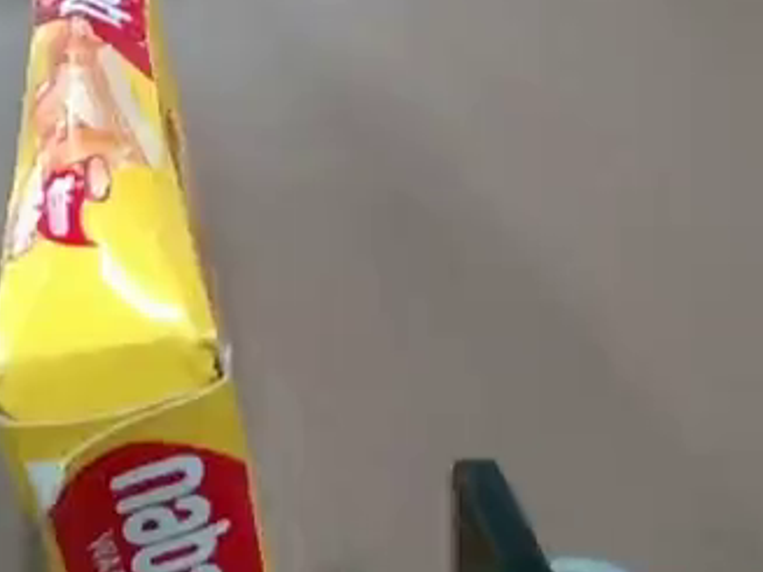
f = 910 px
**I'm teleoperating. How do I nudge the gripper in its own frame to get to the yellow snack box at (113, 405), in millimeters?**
14 to the left / 23 up / 27 back

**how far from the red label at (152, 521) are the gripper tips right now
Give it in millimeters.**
20

